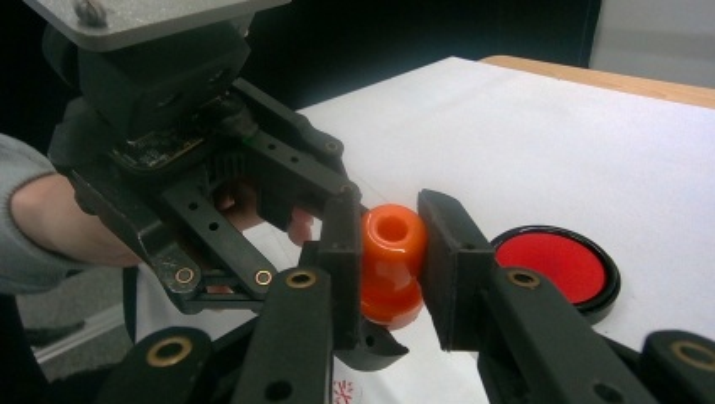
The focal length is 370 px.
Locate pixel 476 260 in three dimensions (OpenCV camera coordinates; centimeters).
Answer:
(2.4, 1.2, 7.3)

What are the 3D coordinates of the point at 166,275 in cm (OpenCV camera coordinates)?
(-5.3, 2.0, 10.2)

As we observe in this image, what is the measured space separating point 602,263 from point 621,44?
1713 mm

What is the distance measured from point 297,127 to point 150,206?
0.060 meters

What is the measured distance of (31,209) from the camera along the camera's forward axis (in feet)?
0.555

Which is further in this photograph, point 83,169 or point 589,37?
point 589,37

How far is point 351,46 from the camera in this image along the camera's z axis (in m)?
0.737

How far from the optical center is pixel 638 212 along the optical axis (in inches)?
9.44

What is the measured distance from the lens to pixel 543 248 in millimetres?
214

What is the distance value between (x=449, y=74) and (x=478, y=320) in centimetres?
50.4

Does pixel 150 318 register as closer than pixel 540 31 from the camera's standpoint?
Yes

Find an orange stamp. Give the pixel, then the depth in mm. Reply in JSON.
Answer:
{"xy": [388, 260], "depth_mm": 88}

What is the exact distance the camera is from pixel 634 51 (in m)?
1.443

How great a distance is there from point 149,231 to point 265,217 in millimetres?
67

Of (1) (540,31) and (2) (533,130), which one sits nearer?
(2) (533,130)

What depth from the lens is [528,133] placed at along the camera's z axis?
13.80 inches

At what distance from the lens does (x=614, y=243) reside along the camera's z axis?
0.730 ft

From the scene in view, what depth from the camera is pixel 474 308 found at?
75mm
